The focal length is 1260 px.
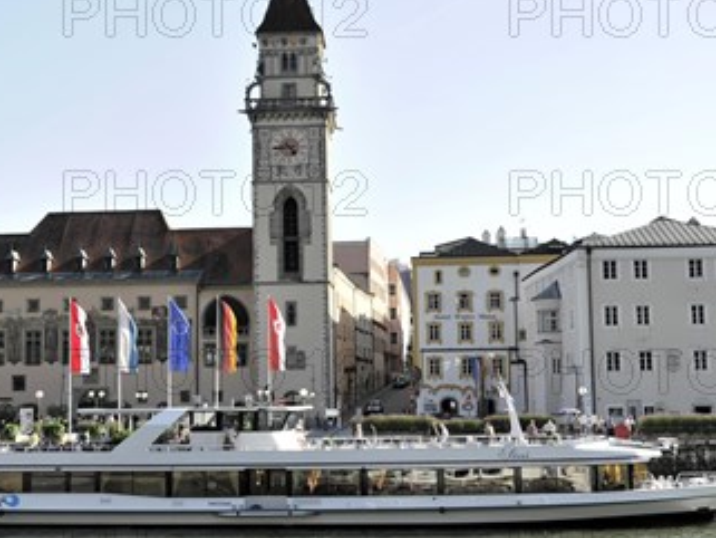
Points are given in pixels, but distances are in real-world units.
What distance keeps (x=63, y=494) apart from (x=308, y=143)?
38018 mm

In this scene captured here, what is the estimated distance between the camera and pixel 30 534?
40.0 metres

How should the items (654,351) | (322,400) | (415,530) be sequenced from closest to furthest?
(415,530) → (654,351) → (322,400)

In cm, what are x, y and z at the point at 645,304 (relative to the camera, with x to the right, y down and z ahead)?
(1413, 175, 6289)

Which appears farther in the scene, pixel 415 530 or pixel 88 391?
pixel 88 391

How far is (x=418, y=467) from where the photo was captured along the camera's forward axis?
4090 centimetres

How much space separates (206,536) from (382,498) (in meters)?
5.79

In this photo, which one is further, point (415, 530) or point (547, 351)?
point (547, 351)

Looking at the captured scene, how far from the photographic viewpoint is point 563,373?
6876 centimetres

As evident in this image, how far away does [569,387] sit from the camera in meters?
66.2

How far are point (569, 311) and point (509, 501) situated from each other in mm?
27946

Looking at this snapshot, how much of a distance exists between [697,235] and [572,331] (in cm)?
821

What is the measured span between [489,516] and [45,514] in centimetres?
1447

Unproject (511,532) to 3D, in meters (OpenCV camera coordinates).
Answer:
(4.83, 8.30, 40.10)

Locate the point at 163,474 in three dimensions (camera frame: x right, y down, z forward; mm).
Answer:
(-6360, 6727, 40961)

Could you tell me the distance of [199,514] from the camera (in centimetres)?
4049

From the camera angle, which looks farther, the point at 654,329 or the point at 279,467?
the point at 654,329

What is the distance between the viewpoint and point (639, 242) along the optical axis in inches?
2491

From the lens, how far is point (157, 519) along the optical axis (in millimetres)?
40562

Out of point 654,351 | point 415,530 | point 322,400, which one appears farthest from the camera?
point 322,400

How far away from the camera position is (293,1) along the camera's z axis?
255 ft

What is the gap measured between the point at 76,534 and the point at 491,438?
13.9 metres

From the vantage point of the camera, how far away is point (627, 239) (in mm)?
63903
